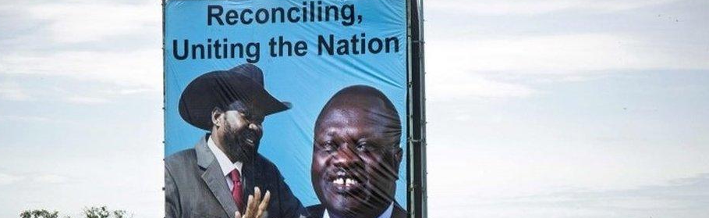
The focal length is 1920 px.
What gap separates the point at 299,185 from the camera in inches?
1663

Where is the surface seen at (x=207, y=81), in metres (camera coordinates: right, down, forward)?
(-3.27, -0.61, 42.80)

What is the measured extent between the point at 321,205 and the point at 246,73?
11.1ft

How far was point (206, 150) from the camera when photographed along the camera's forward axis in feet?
141

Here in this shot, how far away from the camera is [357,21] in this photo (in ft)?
138

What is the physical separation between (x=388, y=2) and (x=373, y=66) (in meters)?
1.45

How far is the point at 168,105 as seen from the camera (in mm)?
43140

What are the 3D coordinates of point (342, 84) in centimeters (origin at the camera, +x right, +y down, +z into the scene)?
(-27, -53, 4222)

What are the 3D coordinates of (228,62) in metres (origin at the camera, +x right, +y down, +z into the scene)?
(-2.79, -1.04, 42.71)

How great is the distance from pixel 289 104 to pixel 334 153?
151 cm

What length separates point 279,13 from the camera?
140ft

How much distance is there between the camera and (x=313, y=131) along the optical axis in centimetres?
4225

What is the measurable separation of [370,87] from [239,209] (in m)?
3.95

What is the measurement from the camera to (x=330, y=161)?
42.1 metres

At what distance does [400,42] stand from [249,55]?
3.43 meters

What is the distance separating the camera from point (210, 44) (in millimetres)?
42862

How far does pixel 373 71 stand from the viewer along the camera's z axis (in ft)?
138

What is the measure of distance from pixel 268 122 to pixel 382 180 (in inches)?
114
